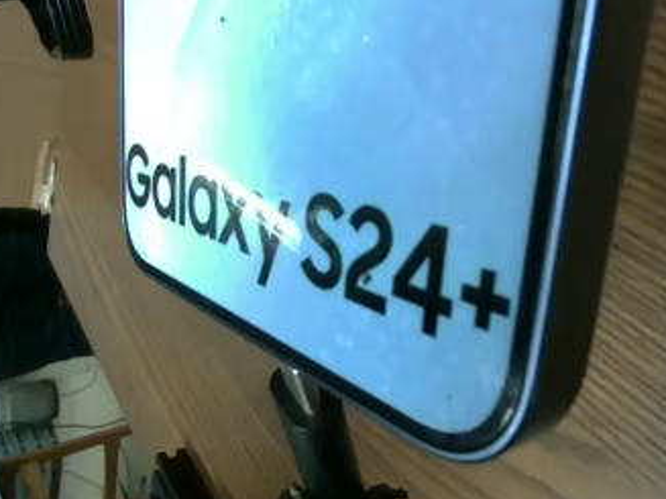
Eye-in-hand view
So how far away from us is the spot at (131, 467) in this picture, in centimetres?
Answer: 238.6cm
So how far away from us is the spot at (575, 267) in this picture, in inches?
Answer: 1.7in
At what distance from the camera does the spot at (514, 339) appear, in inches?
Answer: 1.8in
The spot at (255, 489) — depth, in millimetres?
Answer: 360mm
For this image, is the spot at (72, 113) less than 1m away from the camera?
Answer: yep
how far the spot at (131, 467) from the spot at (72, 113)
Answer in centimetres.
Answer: 201.2cm
